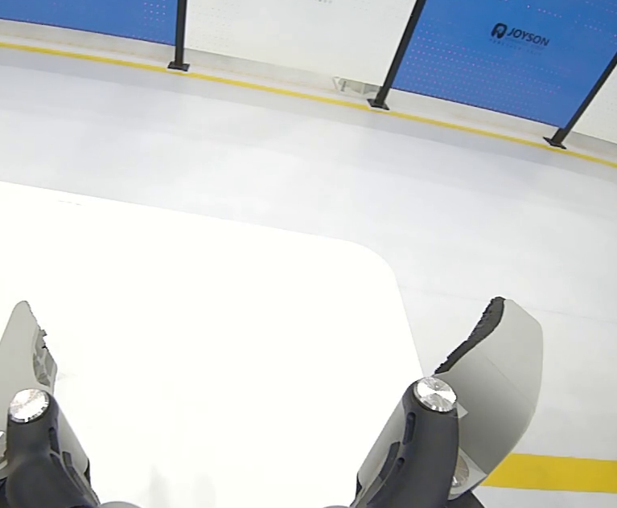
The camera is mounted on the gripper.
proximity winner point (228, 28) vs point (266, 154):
point (266, 154)
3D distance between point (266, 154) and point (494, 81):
5.9 feet
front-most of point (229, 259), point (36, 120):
point (229, 259)
